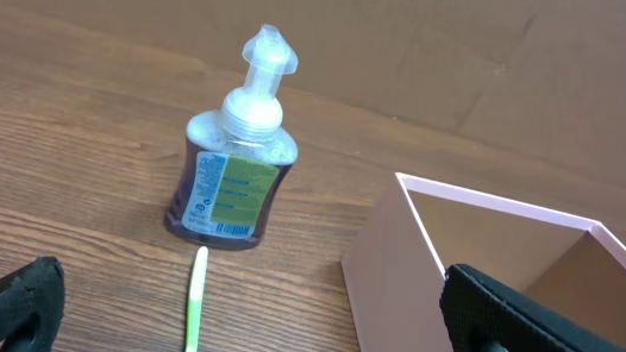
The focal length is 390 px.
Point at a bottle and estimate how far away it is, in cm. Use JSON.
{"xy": [239, 145], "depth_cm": 25.6}
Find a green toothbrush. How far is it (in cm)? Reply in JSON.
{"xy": [200, 263], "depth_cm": 28.3}
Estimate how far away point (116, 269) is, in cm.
26.9
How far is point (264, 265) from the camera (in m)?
0.311
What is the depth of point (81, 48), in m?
0.525
